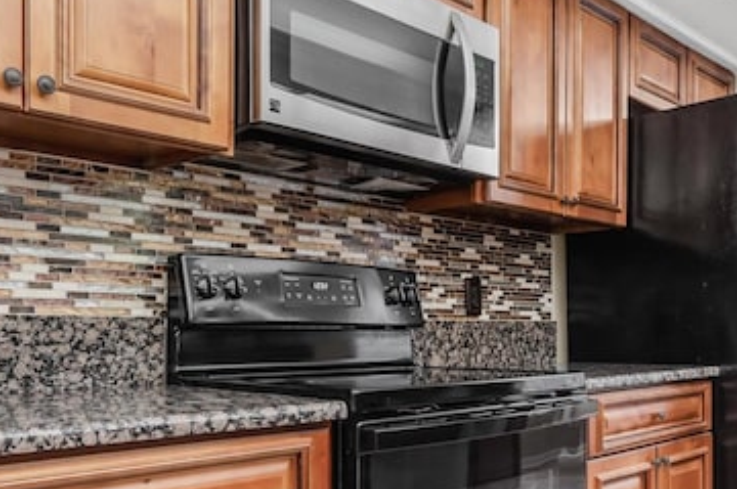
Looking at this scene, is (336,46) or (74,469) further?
(336,46)

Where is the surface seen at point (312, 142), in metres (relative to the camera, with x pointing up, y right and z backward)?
(0.22, -0.12, -1.77)

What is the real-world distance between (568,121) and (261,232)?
108 cm

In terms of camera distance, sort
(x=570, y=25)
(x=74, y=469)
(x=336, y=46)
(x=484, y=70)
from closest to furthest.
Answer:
(x=74, y=469), (x=336, y=46), (x=484, y=70), (x=570, y=25)

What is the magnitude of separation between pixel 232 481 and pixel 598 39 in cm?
205

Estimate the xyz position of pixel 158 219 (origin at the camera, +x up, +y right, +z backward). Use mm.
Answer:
(53, -477, -1878)

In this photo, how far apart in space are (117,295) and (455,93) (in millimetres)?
956

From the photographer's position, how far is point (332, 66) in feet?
5.92

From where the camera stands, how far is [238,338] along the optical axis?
1.92 m

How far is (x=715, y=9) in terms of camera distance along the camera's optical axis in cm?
287

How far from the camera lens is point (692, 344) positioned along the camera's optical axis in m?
2.59

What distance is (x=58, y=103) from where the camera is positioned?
1430mm

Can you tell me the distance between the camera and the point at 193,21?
1.61 meters

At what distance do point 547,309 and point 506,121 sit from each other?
3.07 ft

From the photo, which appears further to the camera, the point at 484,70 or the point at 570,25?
the point at 570,25

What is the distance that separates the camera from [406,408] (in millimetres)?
1458

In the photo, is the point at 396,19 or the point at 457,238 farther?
the point at 457,238

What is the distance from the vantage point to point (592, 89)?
2.65m

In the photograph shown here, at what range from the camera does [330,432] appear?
1.40 meters

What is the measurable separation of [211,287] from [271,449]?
2.12 feet

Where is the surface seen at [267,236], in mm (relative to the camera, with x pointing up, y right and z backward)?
(18, -257, -2085)

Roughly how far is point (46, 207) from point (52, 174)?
7 cm

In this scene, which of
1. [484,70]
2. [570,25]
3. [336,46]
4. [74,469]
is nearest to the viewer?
[74,469]
